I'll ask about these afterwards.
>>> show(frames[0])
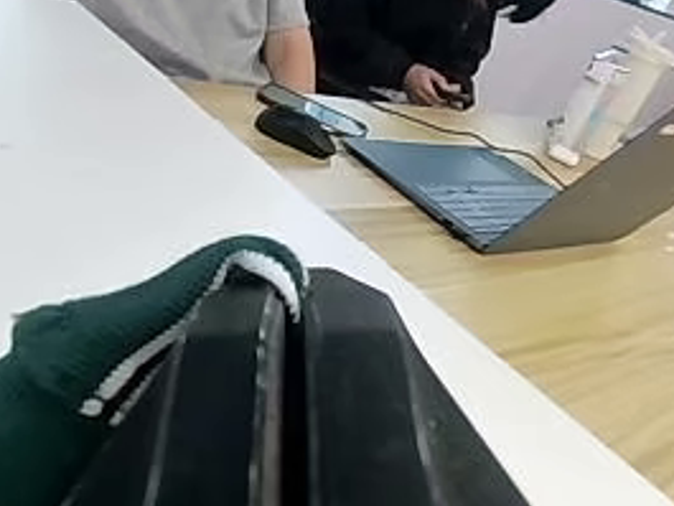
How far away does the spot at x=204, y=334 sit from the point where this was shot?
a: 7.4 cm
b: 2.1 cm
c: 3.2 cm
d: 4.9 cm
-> a
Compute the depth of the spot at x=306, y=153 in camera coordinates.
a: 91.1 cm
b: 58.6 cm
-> a
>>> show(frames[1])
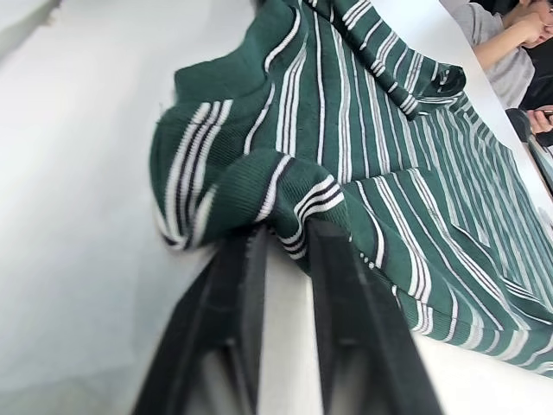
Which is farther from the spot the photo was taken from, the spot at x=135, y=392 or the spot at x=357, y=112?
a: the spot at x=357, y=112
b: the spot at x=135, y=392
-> a
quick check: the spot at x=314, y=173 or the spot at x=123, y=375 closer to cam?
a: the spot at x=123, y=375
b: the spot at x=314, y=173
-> a
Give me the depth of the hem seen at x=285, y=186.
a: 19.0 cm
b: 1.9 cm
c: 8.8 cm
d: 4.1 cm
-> c
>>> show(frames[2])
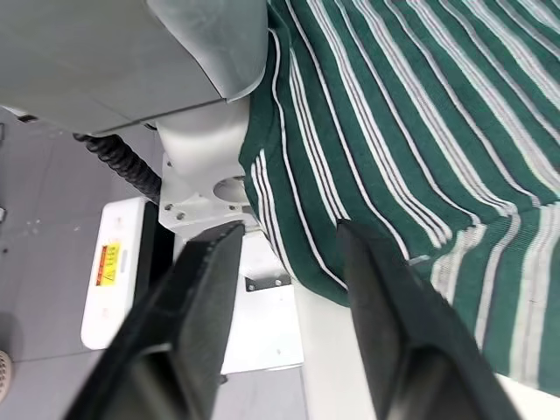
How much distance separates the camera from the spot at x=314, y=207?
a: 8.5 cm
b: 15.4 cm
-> b
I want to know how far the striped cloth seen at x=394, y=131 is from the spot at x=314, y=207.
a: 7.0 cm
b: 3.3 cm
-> a
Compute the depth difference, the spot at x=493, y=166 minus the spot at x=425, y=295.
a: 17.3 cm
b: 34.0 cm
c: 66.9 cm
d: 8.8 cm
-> d
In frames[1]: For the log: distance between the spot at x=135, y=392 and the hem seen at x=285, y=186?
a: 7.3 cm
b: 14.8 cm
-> a
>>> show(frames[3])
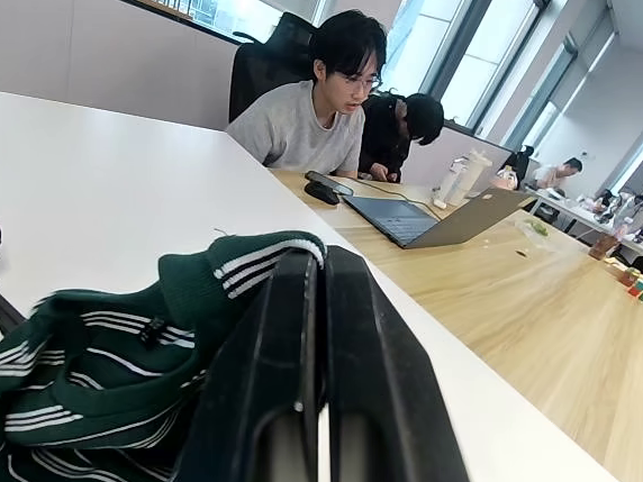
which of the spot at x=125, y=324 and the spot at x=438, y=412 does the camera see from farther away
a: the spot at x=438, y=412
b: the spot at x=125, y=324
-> b
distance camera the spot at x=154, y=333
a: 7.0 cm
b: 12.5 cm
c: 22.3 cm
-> b
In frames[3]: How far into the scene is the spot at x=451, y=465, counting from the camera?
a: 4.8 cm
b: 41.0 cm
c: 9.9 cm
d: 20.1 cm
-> a
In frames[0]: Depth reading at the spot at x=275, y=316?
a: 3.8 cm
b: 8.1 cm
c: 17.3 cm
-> b
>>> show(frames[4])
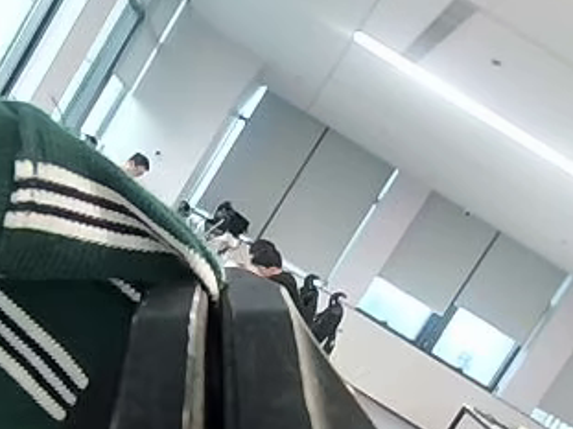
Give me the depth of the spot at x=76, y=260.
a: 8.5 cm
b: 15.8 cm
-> a
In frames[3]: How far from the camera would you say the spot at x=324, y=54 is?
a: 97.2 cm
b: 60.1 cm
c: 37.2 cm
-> a
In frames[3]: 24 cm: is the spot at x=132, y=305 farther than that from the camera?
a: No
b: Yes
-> a
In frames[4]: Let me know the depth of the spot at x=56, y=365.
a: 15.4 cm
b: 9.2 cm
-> b
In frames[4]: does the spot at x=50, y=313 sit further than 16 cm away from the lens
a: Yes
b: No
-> b
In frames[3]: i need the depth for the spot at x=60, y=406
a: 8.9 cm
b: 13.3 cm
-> b
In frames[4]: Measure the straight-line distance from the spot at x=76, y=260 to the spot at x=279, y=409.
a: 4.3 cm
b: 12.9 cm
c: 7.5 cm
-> a
